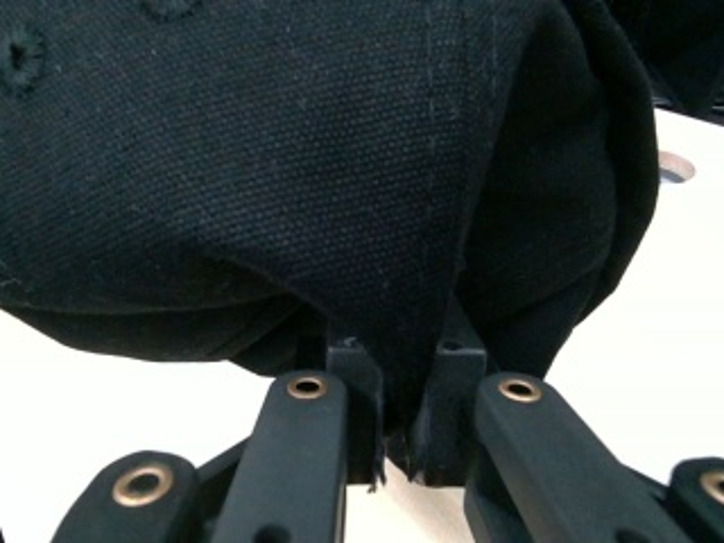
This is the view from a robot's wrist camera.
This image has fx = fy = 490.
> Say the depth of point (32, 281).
About 2.8 inches from the camera.
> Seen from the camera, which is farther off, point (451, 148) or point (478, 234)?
Point (478, 234) is farther.
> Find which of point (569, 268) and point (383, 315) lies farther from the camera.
My answer is point (569, 268).
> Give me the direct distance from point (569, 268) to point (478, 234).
My estimate is 1.0 inches.
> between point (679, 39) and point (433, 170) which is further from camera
It's point (679, 39).
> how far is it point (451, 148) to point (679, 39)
Just about 70.0 inches.
